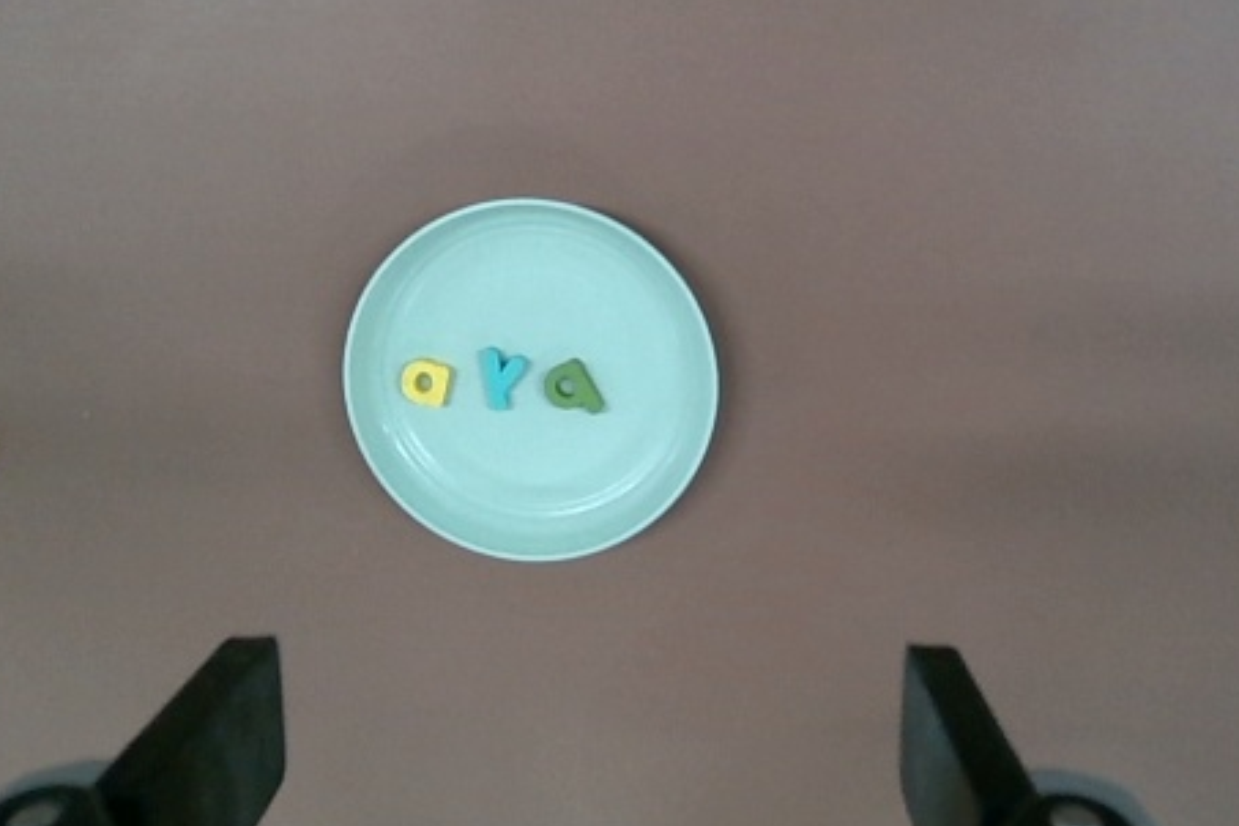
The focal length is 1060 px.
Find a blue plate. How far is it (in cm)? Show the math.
Position in the image: (529, 359)
Edges: (345, 380), (717, 380)
Apparent size = 717 - 345 = 372 px
Actual size ≈ 19.7 cm
Depth = focal length · actual size / apparent size = 1060 · 19.7 / 372 = 56.1 cm
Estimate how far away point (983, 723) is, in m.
0.125
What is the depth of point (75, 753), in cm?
64.3
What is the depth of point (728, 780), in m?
0.623
